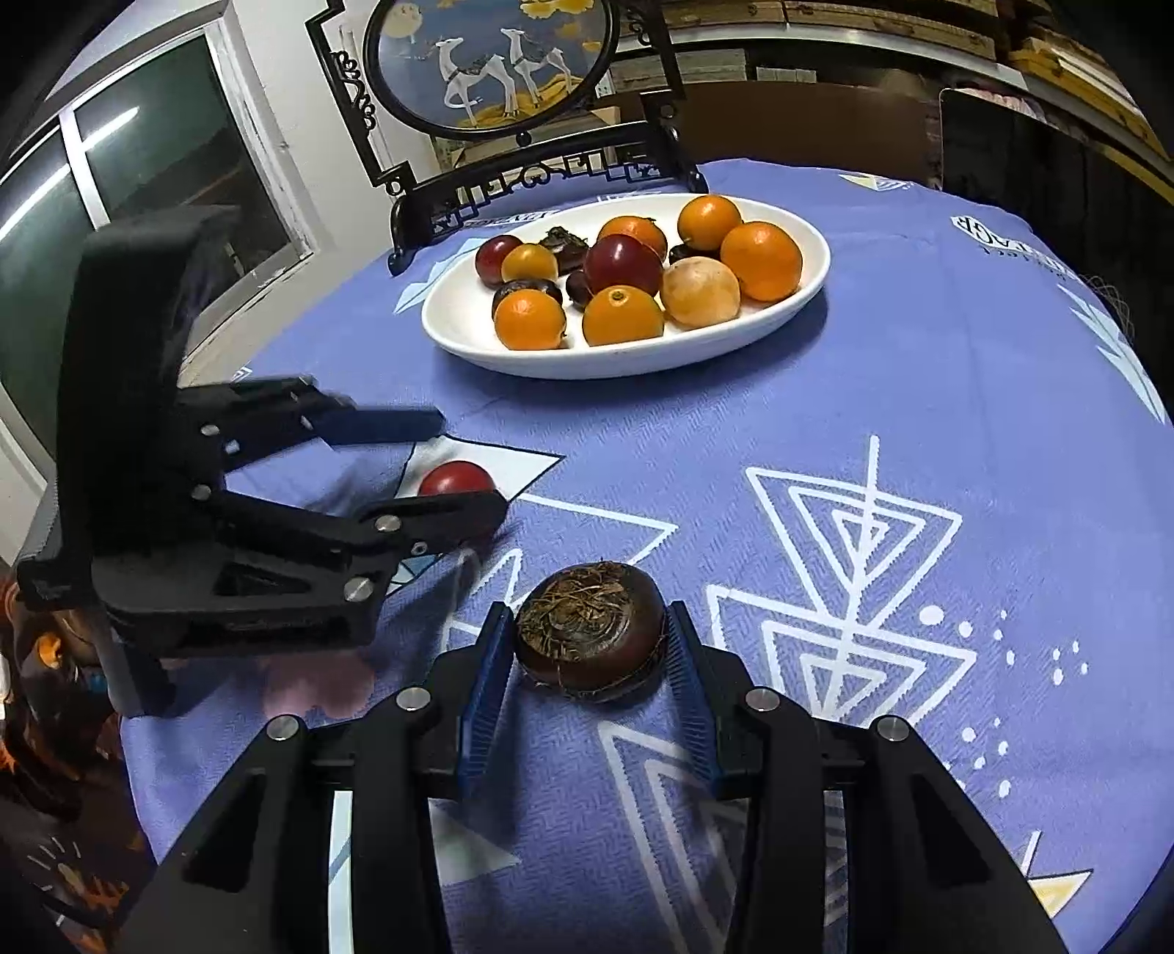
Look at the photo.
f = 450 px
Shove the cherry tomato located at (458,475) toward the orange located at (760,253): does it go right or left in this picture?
right

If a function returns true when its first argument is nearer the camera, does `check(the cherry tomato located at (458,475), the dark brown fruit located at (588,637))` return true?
no

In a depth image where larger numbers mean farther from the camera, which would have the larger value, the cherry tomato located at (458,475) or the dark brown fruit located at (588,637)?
the cherry tomato

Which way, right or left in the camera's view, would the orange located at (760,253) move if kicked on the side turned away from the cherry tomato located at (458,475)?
left

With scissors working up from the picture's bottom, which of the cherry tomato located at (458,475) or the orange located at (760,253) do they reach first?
the cherry tomato

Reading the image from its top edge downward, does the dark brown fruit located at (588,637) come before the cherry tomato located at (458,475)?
no

